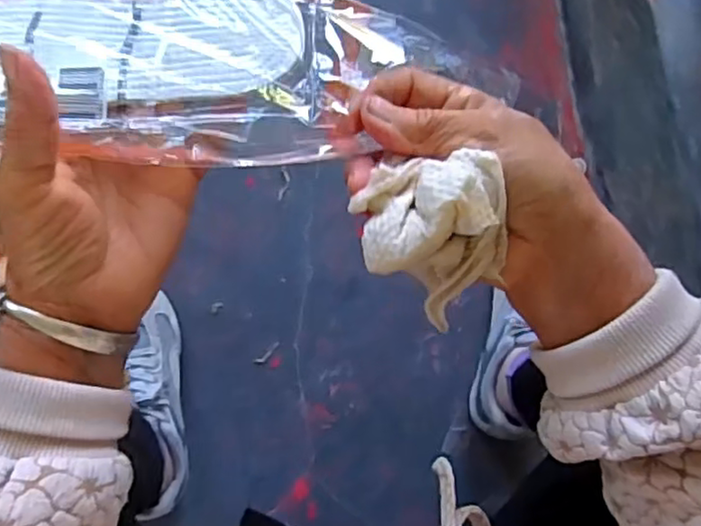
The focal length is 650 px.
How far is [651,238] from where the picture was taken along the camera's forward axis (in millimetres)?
667

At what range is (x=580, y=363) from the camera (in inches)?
10.84

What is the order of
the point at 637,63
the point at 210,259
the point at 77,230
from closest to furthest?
the point at 77,230, the point at 637,63, the point at 210,259

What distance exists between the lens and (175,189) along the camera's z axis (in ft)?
0.98

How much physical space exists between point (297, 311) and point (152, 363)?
168 mm

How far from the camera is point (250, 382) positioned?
2.393ft

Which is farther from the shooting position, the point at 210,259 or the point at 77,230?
the point at 210,259

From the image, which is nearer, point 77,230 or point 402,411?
point 77,230

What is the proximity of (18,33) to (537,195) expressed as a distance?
0.23 metres

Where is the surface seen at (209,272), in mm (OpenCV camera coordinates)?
(-158, 11, 730)

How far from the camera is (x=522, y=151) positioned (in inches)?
10.11

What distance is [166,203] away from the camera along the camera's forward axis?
11.65 inches

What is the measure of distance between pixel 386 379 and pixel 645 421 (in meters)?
0.50

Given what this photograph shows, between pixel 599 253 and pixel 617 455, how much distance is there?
82mm

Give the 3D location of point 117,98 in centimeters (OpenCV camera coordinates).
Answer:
(-9.6, -6.8, 26.9)

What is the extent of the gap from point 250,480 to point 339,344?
0.586 ft

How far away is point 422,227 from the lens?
24.3cm

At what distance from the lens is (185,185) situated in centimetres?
30.2

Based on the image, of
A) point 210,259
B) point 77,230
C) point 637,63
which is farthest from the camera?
point 210,259

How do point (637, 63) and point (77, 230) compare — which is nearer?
point (77, 230)

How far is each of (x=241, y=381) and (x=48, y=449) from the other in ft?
1.55

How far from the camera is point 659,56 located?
621mm

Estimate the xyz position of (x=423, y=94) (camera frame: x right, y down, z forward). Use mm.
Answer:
(32, -74, 285)
